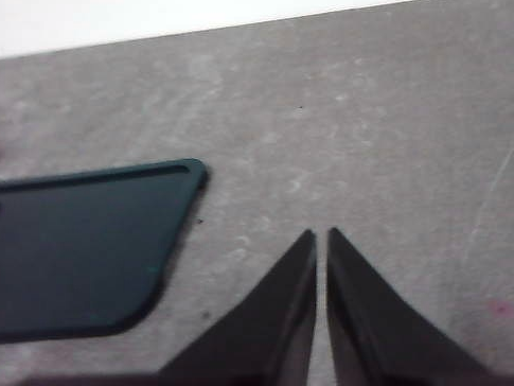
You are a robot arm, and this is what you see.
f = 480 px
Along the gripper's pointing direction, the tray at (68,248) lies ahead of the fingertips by 0.18 m.
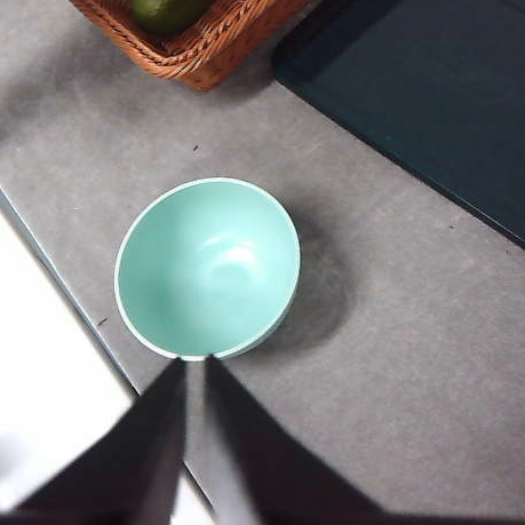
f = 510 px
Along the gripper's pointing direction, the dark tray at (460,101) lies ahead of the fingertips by 0.27 m.
